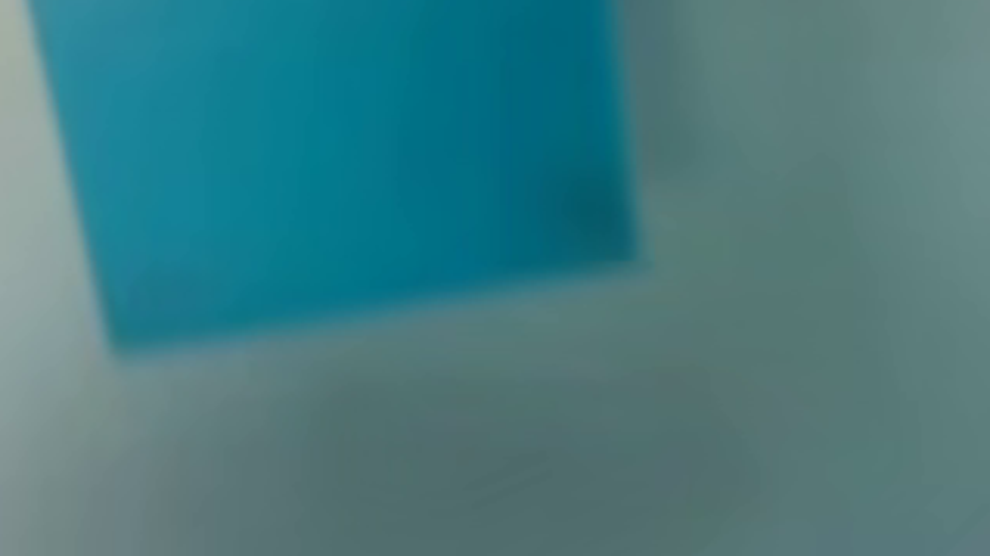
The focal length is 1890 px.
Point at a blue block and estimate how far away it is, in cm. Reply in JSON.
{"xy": [321, 1], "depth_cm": 12.9}
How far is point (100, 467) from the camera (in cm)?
18.0
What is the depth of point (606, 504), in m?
0.19
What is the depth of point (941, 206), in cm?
18.8
